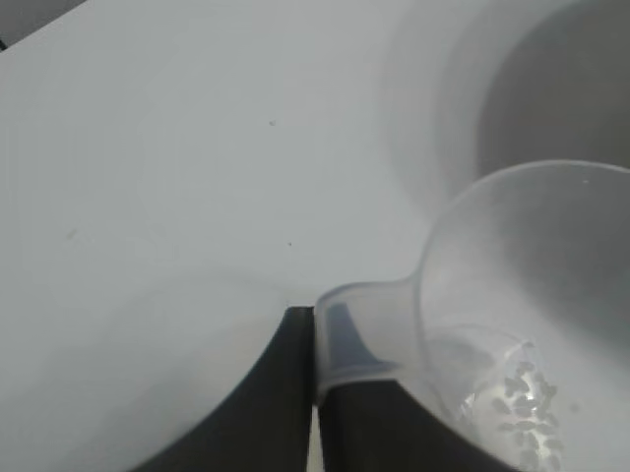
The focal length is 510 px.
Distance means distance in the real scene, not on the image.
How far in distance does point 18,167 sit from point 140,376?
0.133 m

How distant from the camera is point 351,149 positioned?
0.247m

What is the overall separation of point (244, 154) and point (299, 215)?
4.6 centimetres

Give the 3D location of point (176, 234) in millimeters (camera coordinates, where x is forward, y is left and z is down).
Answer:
(233, 66, 5)

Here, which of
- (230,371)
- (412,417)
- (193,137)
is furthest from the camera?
(193,137)

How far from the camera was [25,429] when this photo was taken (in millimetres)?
196

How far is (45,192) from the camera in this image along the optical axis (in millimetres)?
249

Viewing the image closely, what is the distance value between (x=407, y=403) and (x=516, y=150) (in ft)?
0.618

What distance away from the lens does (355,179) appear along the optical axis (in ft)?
0.784

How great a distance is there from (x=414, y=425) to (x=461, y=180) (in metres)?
0.176

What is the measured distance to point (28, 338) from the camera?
0.699ft

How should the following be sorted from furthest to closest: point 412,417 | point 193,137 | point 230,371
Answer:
point 193,137, point 230,371, point 412,417

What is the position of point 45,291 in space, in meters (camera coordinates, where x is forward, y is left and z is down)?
(0.223, 0.120, 0.030)

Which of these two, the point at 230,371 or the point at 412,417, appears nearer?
the point at 412,417

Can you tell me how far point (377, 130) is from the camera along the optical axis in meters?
0.252

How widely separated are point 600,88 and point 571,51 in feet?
0.090

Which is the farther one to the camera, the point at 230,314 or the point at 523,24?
the point at 523,24

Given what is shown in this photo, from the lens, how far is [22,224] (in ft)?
0.791

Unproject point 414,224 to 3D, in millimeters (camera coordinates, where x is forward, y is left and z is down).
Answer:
(225, -41, 1)

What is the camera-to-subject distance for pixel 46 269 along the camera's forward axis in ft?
0.749

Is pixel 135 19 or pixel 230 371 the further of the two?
pixel 135 19

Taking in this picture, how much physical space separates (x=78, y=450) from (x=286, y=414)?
0.506 feet

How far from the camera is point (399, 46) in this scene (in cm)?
27.9
